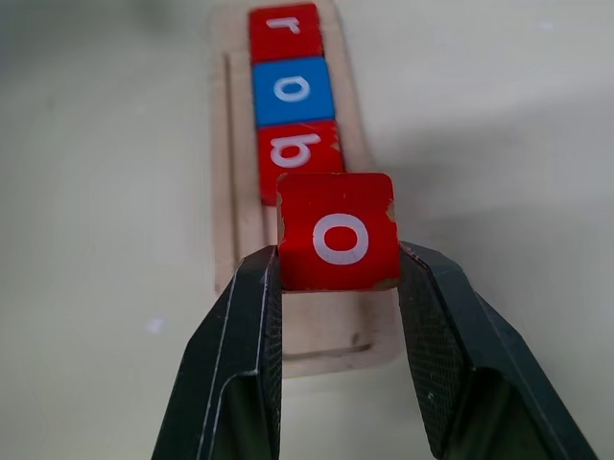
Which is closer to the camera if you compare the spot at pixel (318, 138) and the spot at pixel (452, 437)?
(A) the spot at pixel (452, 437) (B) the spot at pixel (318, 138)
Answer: A
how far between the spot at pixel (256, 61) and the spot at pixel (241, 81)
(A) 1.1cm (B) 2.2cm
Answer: A
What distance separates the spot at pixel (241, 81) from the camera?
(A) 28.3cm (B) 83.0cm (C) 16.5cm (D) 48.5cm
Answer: C
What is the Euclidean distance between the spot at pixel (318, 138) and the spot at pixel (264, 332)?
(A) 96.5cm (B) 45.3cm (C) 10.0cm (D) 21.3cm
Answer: C
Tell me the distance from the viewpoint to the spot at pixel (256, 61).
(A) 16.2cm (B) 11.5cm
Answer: A
